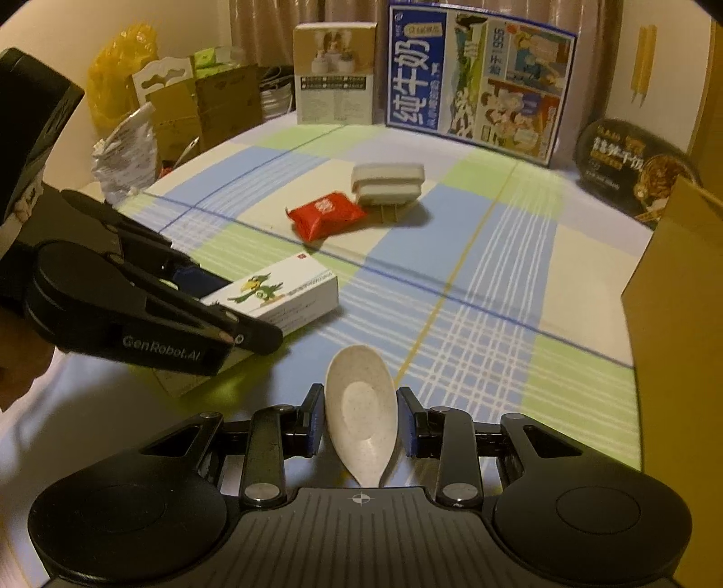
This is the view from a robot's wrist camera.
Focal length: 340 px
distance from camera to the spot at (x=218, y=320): 14 centimeters
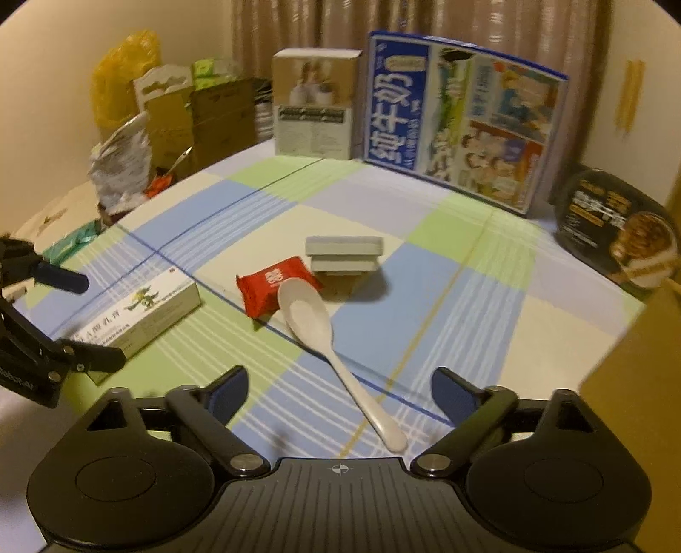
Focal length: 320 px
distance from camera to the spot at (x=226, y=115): 102 centimeters
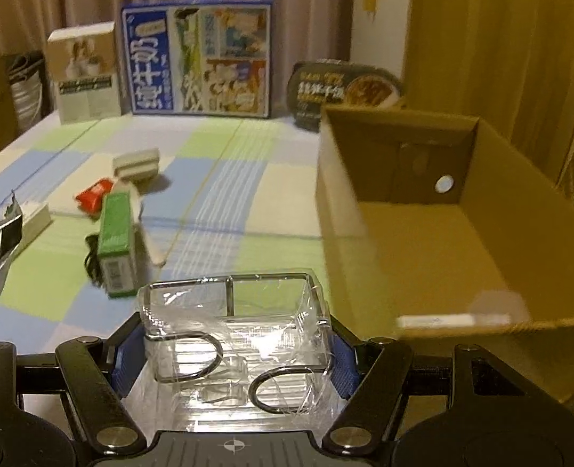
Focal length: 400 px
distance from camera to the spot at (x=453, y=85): 77 centimeters
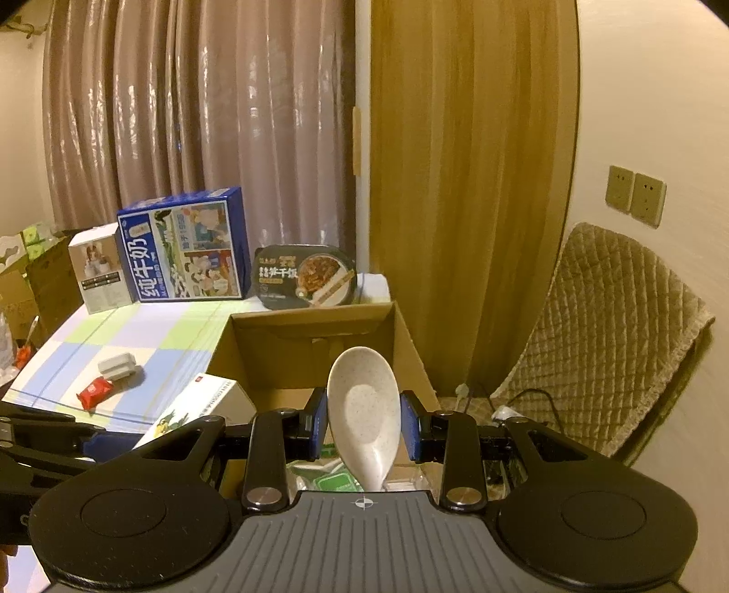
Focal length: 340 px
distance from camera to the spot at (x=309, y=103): 125 centimeters
